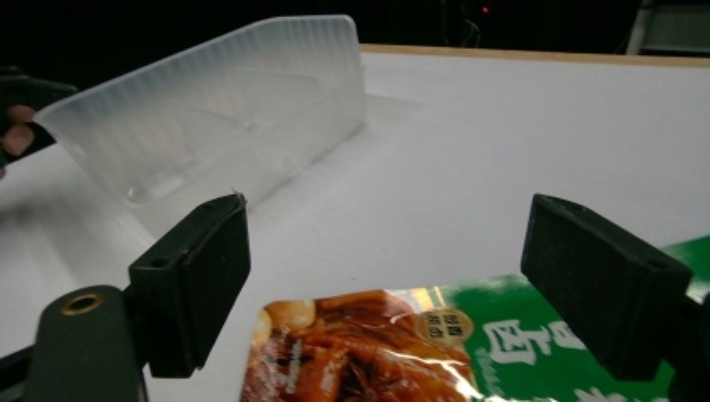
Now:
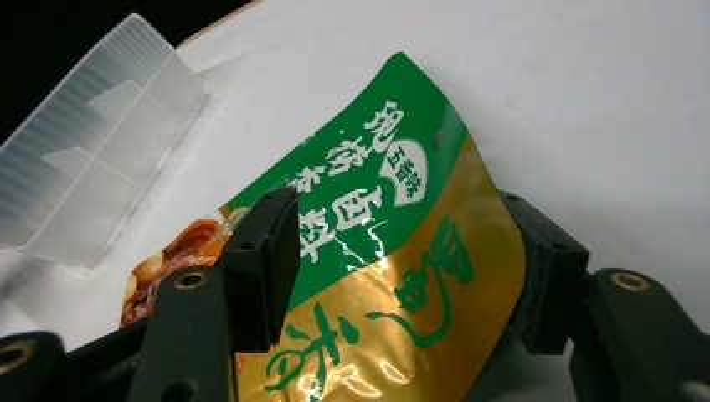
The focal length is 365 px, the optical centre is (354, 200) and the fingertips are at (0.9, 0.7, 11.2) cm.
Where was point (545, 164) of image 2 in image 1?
out of view
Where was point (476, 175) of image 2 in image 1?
out of view
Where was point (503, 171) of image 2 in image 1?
out of view
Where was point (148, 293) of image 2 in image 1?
[291, 356]
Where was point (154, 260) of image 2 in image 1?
[301, 308]
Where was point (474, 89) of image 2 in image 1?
out of view
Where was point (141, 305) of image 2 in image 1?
[278, 368]
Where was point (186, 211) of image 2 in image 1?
[342, 259]
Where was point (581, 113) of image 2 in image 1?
out of view
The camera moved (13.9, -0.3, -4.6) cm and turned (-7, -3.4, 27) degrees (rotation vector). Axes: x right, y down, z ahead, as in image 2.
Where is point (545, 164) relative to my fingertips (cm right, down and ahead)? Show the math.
Match in image 1: out of view, so can't triangulate
Estimated depth ~ 13.5 cm
Right of the camera = (x - centre x) * depth / focal length = (545 - 354) * 13.5 / 365 = 7.1 cm
Down from the camera = (y - centre y) * depth / focal length = (164 - 200) * 13.5 / 365 = -1.3 cm
Offset = (right, down, depth) - fingertips = (7.1, -1.3, 13.5) - (0.9, 0.7, 11.2) = (6.2, -2.0, 2.3) cm
Between the fingers? no
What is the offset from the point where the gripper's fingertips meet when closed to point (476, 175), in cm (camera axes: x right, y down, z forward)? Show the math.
Match in image 1: out of view, so can't triangulate
Estimated depth ~ 10.1 cm
Right of the camera = (x - centre x) * depth / focal length = (476 - 354) * 10.1 / 365 = 3.4 cm
Down from the camera = (y - centre y) * depth / focal length = (175 - 200) * 10.1 / 365 = -0.7 cm
Offset = (right, down, depth) - fingertips = (3.4, -0.7, 10.1) - (0.9, 0.7, 11.2) = (2.5, -1.4, -1.1) cm
Between the fingers? maybe
